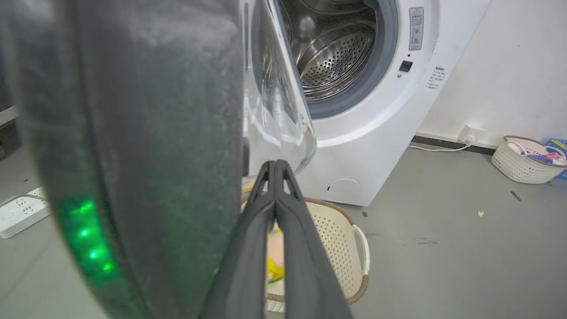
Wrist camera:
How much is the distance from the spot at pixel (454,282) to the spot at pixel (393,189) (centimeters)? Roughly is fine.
Between the spot at pixel (454,282) and the spot at pixel (393,189), the distance is 36 centimeters.
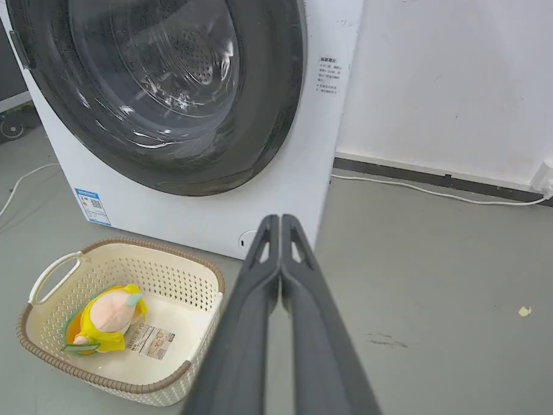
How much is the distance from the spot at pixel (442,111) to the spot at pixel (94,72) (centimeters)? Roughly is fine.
Between the spot at pixel (442,111) and the spot at pixel (94,72), the distance is 92 centimeters.
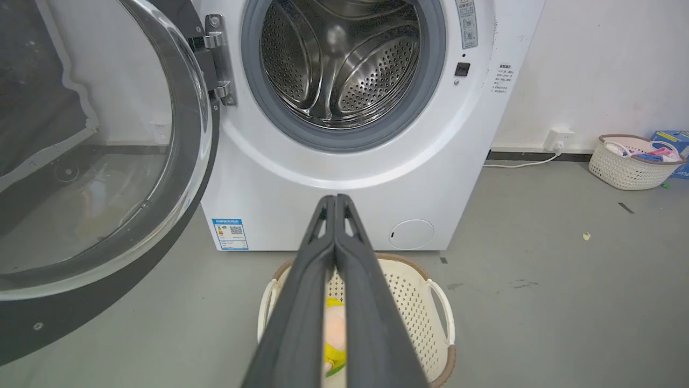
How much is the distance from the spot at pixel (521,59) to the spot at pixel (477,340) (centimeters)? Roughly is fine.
Between the spot at pixel (521,59) and the spot at pixel (477,340), the distance is 55 centimeters.
